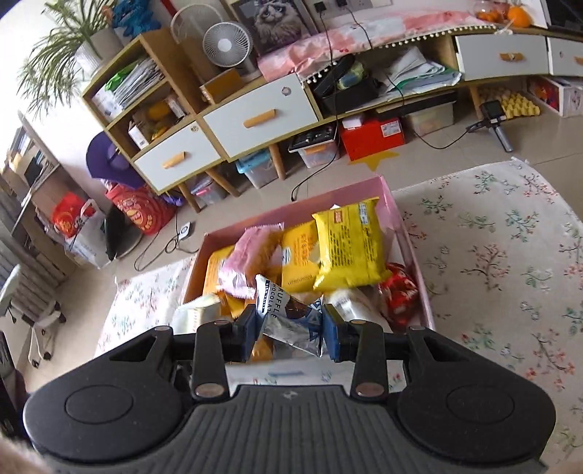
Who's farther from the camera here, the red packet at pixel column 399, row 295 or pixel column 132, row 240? It's pixel column 132, row 240.
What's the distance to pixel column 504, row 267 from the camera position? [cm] Approximately 20.1cm.
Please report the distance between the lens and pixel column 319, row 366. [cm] About 20.0cm.
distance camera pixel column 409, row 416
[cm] Its depth is about 4.5cm.
